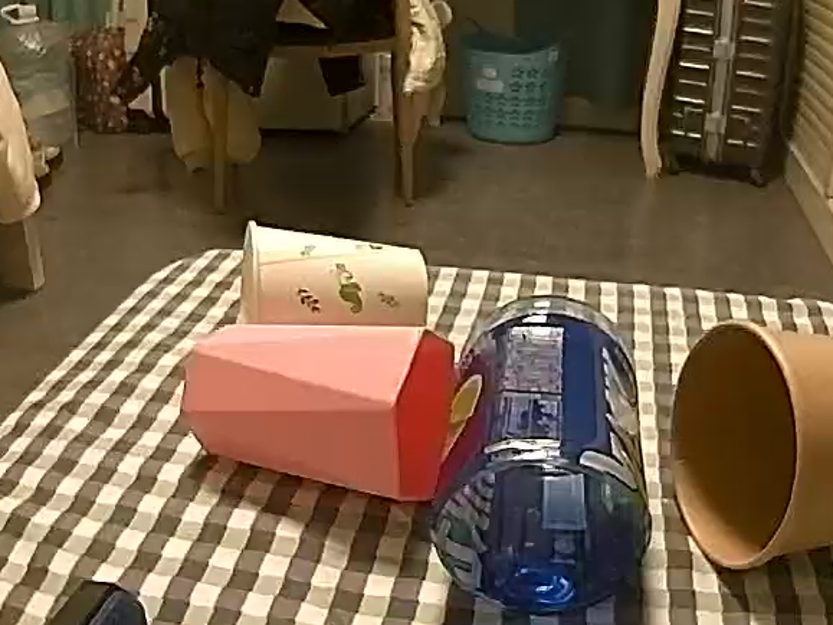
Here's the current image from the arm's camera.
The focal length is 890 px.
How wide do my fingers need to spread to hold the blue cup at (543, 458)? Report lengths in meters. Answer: roughly 0.060 meters
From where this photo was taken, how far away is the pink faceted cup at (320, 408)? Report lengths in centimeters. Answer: The depth is 30.4 centimeters.
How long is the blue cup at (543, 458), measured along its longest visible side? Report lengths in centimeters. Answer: 11.3 centimeters.
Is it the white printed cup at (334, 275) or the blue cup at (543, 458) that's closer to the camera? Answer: It looks like the blue cup is nearer.
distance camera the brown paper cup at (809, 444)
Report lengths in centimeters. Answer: Roughly 26.2 centimeters from the viewpoint.
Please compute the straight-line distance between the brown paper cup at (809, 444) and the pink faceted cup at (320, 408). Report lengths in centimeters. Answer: The distance is about 16.4 centimeters.
